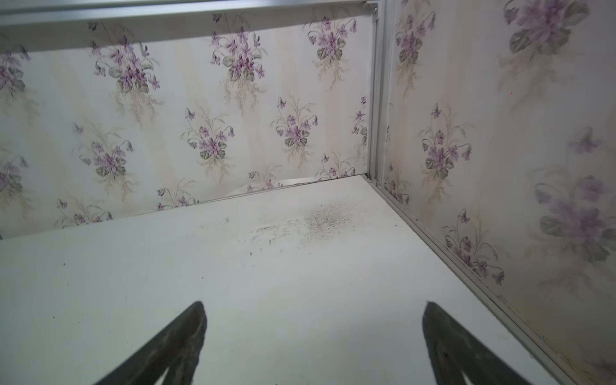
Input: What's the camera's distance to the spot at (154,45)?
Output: Around 45.2 cm.
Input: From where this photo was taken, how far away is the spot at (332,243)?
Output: Roughly 39.2 cm.
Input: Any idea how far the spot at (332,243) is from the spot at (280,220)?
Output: About 13.0 cm, straight-line.
